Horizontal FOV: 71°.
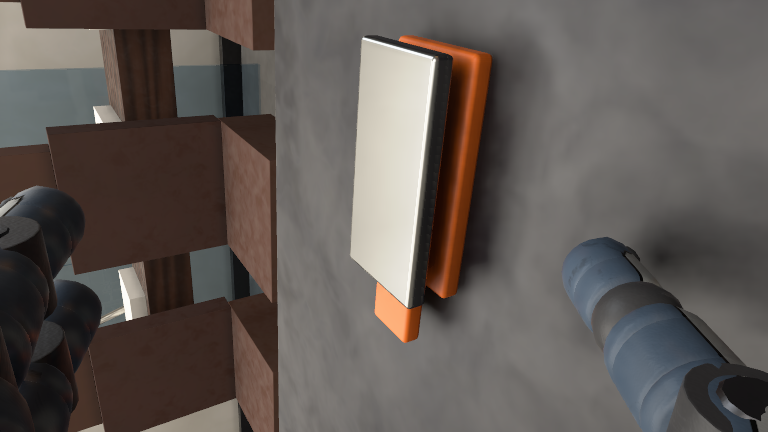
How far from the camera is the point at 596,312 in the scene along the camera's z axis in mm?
112

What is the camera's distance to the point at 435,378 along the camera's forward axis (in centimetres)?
23.1

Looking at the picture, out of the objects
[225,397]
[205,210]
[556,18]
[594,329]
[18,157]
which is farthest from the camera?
[225,397]

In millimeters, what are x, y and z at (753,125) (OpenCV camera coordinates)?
(77, -19, 112)

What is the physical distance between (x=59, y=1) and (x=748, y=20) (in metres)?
1.708

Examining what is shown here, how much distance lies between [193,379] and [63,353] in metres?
2.111

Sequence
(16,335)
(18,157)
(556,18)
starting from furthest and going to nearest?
1. (18,157)
2. (556,18)
3. (16,335)

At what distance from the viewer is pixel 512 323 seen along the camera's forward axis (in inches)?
7.25

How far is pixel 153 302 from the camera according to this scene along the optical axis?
2109mm

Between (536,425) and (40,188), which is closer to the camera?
(40,188)

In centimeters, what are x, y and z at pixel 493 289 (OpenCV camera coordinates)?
(3.8, 2.6, 19.0)

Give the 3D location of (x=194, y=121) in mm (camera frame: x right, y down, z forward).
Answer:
(-585, -292, 1669)

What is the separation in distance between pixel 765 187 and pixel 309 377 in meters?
0.301

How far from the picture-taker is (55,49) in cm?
243.5

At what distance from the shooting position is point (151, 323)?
73.55 inches

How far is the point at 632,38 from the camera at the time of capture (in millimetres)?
131

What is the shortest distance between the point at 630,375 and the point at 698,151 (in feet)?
0.191

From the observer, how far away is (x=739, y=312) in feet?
0.397

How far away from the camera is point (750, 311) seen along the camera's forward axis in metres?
0.119

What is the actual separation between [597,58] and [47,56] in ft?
9.371

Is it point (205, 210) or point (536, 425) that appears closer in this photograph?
point (536, 425)

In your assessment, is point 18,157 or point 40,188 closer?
point 40,188

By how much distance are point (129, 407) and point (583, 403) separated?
2.102 meters
